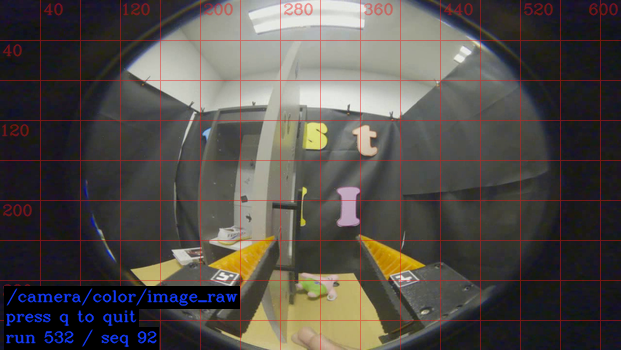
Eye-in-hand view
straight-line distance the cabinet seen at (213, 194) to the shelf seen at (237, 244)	26 centimetres
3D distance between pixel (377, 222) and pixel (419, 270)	104 centimetres
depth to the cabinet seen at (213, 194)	57 centimetres
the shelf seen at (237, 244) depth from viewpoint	53 centimetres
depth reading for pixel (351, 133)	112 centimetres
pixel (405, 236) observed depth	92 centimetres
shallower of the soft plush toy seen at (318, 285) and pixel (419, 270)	pixel (419, 270)
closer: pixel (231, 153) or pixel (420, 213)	pixel (231, 153)
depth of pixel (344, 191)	107 centimetres
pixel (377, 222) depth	99 centimetres
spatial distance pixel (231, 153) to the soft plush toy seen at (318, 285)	86 centimetres
